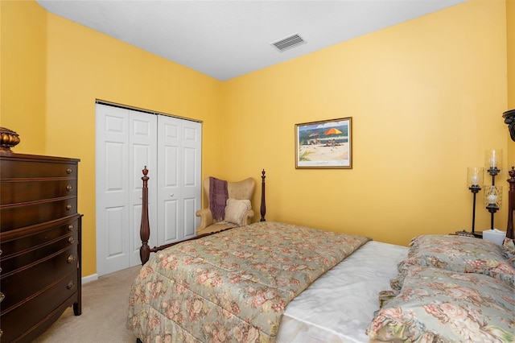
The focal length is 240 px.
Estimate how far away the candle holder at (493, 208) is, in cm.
214.1
